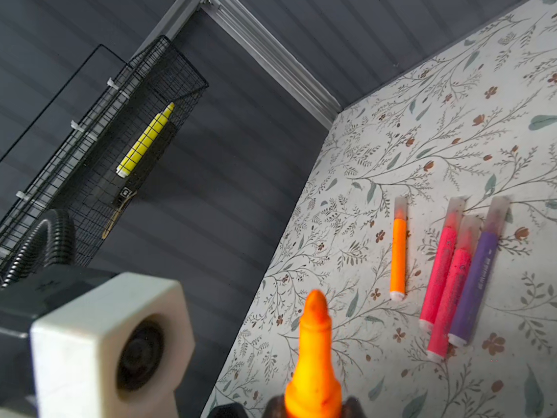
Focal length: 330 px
(1) Would pushing the capped orange pen at (398,257) toward the gripper mean moving it leftward in the camera's view? Return JSON.
Solution: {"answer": "yes"}
(2) Which way would a fan aimed from the purple pen at (475,288) at the held orange pen at (313,349) push the air, right or left as seen by the camera? Return JSON.
Solution: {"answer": "left"}
(3) Does the held orange pen at (313,349) miss out on being the more distant of it and the purple pen at (475,288) from the lens? Return JSON.
Solution: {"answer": "yes"}
(4) Which direction should the capped orange pen at (398,257) be nudged, right or left, to bring it sideways toward the held orange pen at (313,349) in the picture? Return JSON.
Solution: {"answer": "left"}
(5) If I widen the canvas only on the side where the purple pen at (475,288) lies relative to the gripper, do I extend the left or right edge? Return JSON.
Solution: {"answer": "right"}
(6) If an ultrasonic sensor beside the lens pinged both, which echo would return last: the capped orange pen at (398,257) or the held orange pen at (313,349)? Return JSON.
Solution: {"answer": "the capped orange pen"}
